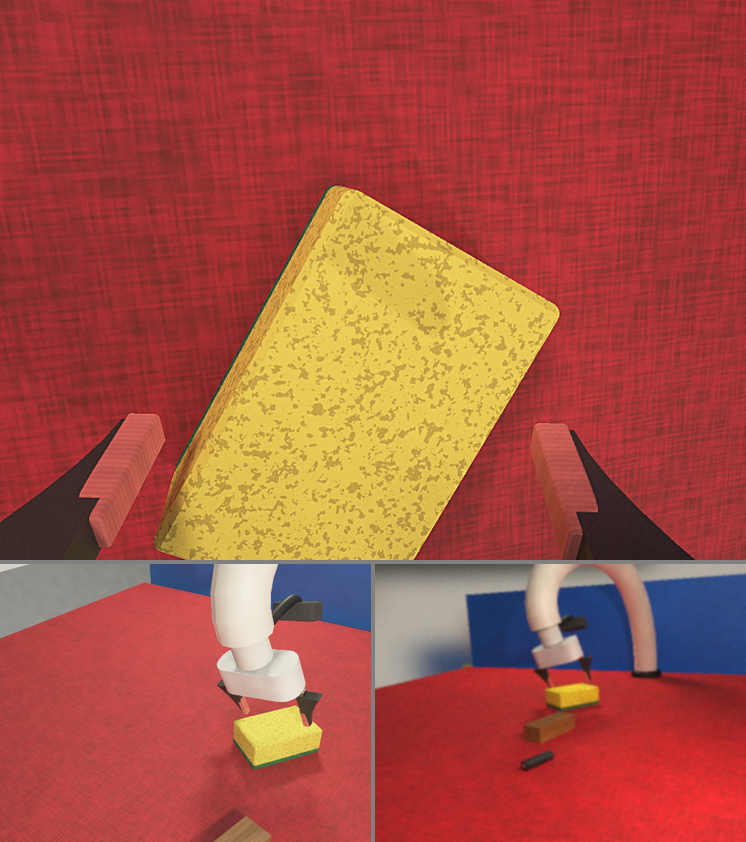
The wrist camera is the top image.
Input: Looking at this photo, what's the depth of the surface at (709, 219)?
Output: 184 millimeters
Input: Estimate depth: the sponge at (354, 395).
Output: 131 millimeters
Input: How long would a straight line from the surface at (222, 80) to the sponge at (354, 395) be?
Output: 92 millimeters
